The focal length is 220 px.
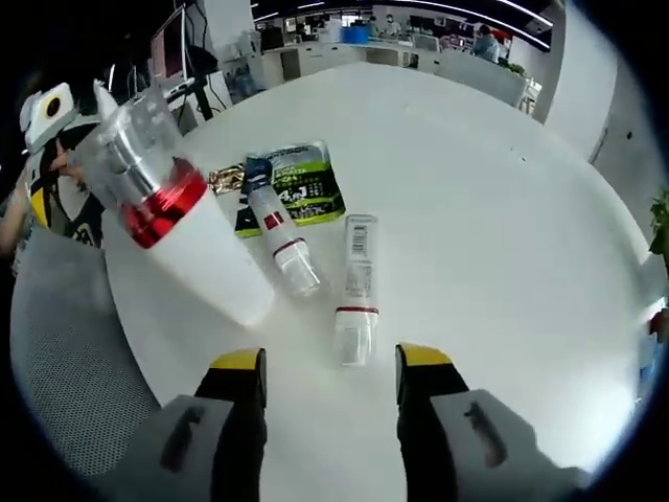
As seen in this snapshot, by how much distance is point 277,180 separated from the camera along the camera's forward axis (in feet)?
0.811

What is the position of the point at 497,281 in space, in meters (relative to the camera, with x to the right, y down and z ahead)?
(0.152, 0.029, 0.160)

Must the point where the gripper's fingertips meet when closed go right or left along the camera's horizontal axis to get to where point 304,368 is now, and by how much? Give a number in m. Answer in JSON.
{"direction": "left", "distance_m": 0.031}

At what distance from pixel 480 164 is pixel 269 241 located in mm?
307

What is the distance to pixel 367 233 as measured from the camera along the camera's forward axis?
0.162m

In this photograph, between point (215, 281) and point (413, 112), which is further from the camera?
point (413, 112)

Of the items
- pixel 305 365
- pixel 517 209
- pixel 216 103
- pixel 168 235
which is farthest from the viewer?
pixel 216 103

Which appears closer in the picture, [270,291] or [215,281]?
[215,281]

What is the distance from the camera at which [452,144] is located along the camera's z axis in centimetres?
28.4

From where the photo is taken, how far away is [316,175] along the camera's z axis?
246mm

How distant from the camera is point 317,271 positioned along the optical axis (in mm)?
180

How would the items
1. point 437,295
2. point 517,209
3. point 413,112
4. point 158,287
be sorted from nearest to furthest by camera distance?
point 437,295, point 158,287, point 517,209, point 413,112

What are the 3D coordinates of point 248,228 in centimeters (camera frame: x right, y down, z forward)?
(-8.6, -2.2, 21.2)

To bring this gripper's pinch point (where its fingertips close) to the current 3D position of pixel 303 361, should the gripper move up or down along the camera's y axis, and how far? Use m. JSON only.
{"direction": "down", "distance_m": 0.024}

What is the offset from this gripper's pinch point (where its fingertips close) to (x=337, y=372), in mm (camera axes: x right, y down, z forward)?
(-8, 30, 9)

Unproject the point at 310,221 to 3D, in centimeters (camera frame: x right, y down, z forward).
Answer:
(-2.1, -2.8, 21.1)

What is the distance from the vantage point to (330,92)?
17.51 inches

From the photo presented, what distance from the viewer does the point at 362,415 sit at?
0.386ft

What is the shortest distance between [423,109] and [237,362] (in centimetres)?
50.9

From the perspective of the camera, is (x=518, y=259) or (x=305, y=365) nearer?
(x=305, y=365)

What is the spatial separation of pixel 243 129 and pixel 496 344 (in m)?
0.497

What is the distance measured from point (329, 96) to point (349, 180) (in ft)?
1.094

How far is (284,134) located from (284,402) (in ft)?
1.182

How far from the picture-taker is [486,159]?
0.866 ft

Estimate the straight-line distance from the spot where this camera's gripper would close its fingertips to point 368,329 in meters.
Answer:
0.013

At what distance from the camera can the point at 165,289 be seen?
0.593 feet

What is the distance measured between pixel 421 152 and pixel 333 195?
154 mm
